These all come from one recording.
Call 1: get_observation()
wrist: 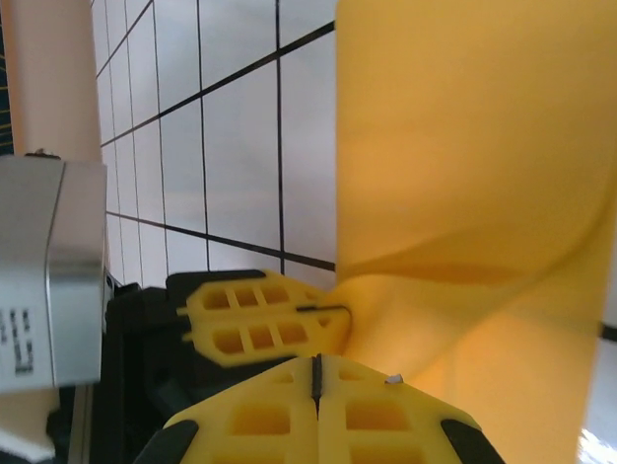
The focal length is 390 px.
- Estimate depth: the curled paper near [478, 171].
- Depth: 11.3 cm.
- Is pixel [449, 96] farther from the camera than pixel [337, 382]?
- yes
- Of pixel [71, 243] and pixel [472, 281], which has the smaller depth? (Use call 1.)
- It looks like pixel [71, 243] is nearer.
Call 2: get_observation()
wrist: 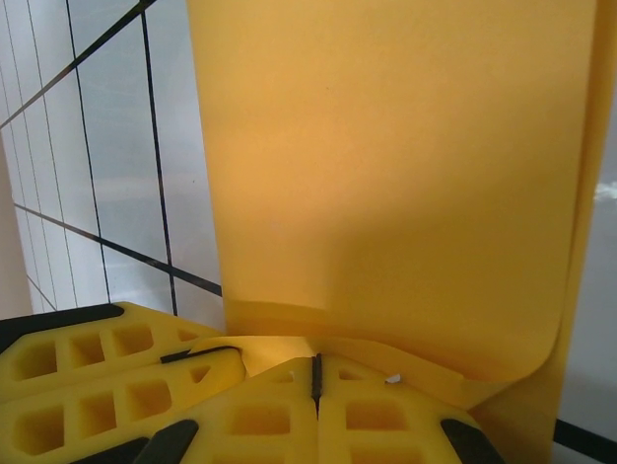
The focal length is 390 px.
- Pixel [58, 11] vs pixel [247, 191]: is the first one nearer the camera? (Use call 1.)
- no
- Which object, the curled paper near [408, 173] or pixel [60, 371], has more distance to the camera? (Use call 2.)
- Pixel [60, 371] is deeper.
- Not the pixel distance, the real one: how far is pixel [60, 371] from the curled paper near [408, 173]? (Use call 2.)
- About 9.9 cm apart.
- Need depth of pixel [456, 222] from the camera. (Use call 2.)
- I'd say 6.5 cm.
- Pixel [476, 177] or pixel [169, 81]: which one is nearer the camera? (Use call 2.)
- That would be pixel [476, 177].
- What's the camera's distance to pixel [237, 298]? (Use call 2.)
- It's about 12.4 cm away.
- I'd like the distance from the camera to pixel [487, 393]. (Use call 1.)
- It's 11.6 cm away.
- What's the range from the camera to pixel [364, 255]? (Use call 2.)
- 8.2 cm, roughly.
